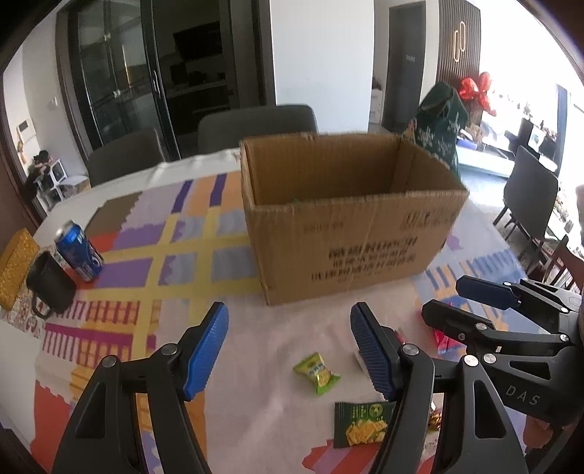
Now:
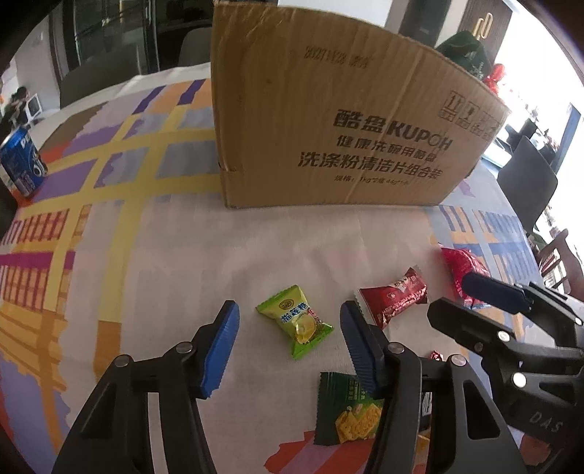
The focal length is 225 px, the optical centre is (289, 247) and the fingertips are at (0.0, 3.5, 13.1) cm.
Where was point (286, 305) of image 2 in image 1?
[311, 365]
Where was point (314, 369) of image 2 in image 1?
[330, 401]
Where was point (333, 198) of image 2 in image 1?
[339, 290]
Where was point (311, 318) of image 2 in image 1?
[326, 371]
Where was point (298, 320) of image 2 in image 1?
[318, 373]
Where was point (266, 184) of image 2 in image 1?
[292, 291]
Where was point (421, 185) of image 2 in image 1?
[402, 267]
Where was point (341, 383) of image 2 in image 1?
[347, 408]
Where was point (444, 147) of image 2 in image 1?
[412, 242]
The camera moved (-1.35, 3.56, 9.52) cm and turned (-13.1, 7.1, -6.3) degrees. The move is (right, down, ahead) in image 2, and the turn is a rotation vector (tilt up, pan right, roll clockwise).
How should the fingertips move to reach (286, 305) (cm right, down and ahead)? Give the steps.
Match in image 1: (311, 365)
Lens distortion: too large to triangulate
Depth: about 13.6 cm
Right of the camera = (x - centre x) * depth / focal length = (286 - 289) * 13.6 / 225 = -0.2 cm
Down from the camera = (y - centre y) * depth / focal length = (305 - 247) * 13.6 / 225 = 3.5 cm
Offset = (right, down, depth) - fingertips = (-0.2, 3.5, 13.6) - (0.0, 3.5, 13.1) = (-0.2, 0.0, 0.5) cm
Would closing now pinch that exact spot? yes
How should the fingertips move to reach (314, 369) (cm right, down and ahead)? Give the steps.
Match in image 1: (330, 401)
Lens distortion: too large to triangulate
Depth: about 12.7 cm
Right of the camera: about 1.6 cm
Down from the camera: about 7.7 cm
Offset = (right, down, depth) - fingertips = (1.6, 7.7, 12.7) - (0.0, 3.5, 13.1) = (1.6, 4.2, -0.4) cm
Would closing now pinch that exact spot? no
